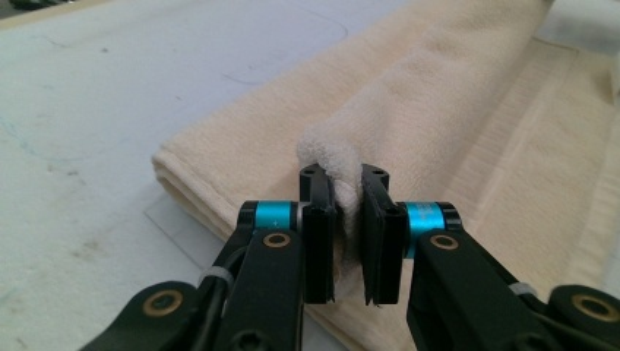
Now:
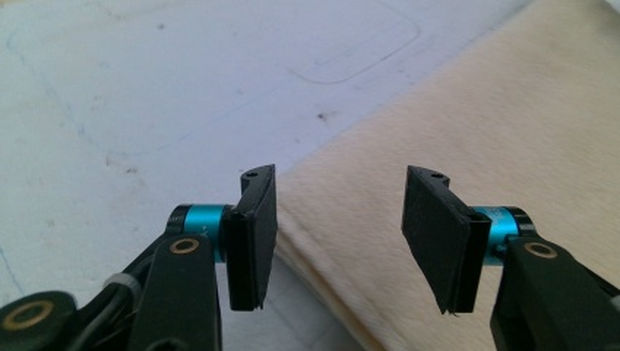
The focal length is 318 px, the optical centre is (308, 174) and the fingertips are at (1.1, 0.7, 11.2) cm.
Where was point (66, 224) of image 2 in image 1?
[6, 224]
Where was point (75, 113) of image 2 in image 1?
[18, 130]
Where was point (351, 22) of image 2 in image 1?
[285, 31]
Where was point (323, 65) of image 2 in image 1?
[257, 68]
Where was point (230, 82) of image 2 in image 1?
[169, 91]
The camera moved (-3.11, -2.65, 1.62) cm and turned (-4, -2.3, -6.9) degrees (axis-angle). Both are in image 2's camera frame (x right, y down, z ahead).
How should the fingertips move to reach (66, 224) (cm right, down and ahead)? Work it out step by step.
In image 1: (6, 224)
Lens distortion: small
Without the rotation = (6, 224) rotated by (4, 2.3, 6.9) degrees = (28, 166)
Shift in y = 166 - 224 = -58 px
Pixels from centre = 166 - 174 = -8 px
Depth = (focal length × move down - pixels from centre × move ahead) / shift = (318 × (-2.65) - (-8) × 1.62) / (-58) = (-842.7 - (-12.96)) / (-58) = -829.74 / (-58) = 14.3 cm
Right of the camera = (x - centre x) × depth / focal length = (66 - 308) × 14.3 / 318 = -10.9 cm
Down from the camera = (y - centre y) × depth / focal length = (224 - 174) × 14.3 / 318 = 2.2 cm
Offset = (right, down, depth) - fingertips = (-10.9, 2.2, 14.3) - (1.1, 0.7, 11.2) = (-12.0, 1.5, 3.1) cm
Is that point where the fingertips would close? no
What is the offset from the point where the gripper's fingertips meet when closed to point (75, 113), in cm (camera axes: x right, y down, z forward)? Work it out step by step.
In image 1: (18, 130)
Lens distortion: small
Without the rotation = (18, 130) rotated by (4, 2.3, 6.9) degrees = (45, 76)
Shift in y = 76 - 113 = -37 px
Pixels from centre = 76 - 174 = -98 px
Depth = (focal length × move down - pixels from centre × move ahead) / shift = (318 × (-2.65) - (-98) × 1.62) / (-37) = (-842.7 - (-158.76)) / (-37) = -683.94 / (-37) = 18.5 cm
Right of the camera ≈ -13.7 cm
Down from the camera ≈ -3.6 cm
Offset = (right, down, depth) - fingertips = (-13.7, -3.6, 18.5) - (1.1, 0.7, 11.2) = (-14.8, -4.3, 7.3) cm
Is that point where the fingertips would close? no
